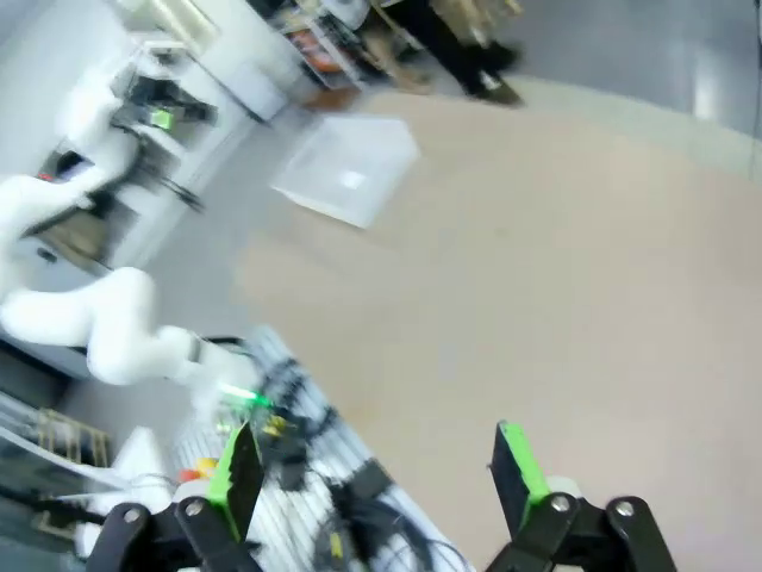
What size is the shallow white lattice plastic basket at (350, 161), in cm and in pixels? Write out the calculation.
Real size ≈ 23.0 cm
Edge pixels: (316, 210), (380, 118)
Apparent size = √((380 − 316)² + (210 − 118)²) = 112 px
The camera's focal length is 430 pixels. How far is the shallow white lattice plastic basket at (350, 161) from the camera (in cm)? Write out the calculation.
Depth = focal length × real size ÷ apparent size = 430 × 23.0 ÷ 112 = 88.3 cm
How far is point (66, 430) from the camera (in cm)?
245.7
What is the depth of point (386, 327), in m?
0.645
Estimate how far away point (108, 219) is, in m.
3.196
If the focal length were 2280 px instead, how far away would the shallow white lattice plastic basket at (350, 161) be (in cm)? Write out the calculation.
Depth = focal length × real size ÷ apparent size = 2280 × 23.0 ÷ 112 = 468.2 cm
